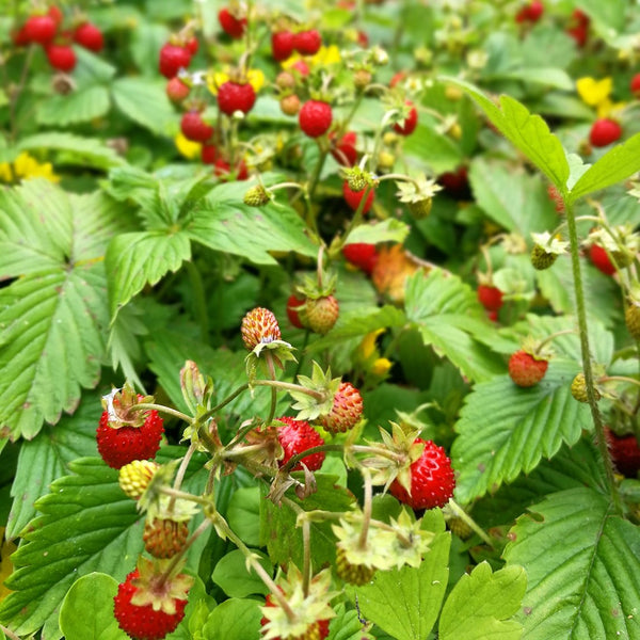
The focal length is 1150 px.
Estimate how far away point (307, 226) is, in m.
0.29
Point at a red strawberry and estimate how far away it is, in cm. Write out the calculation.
Position in the image: (427, 479)
Edges: (412, 508), (443, 449)
Size in pixels = √((443 - 412)² + (508 - 449)²) = 67 px
Actual size ≈ 1.3 cm
Distance from the camera = focal length × actual size / size in pixels = 1150 × 1.3 / 67 = 22.3 cm
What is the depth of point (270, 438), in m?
0.23
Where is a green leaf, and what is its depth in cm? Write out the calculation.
Position in the image: (514, 429)
Edges: (456, 486), (578, 369)
Size in pixels = √((578 - 456)² + (486 - 369)²) = 169 px
Actual size ≈ 3.9 cm
Distance from the camera = focal length × actual size / size in pixels = 1150 × 3.9 / 169 = 26.5 cm
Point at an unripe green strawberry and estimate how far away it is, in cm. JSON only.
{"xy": [164, 537], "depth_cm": 20.2}
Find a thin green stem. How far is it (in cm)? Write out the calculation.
Position in the image: (587, 356)
Edges: (563, 194), (619, 512)
Size in pixels = √((619 - 563)² + (512 - 194)²) = 323 px
Actual size ≈ 7.1 cm
Distance from the camera = focal length × actual size / size in pixels = 1150 × 7.1 / 323 = 25.3 cm
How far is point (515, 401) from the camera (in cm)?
27.2
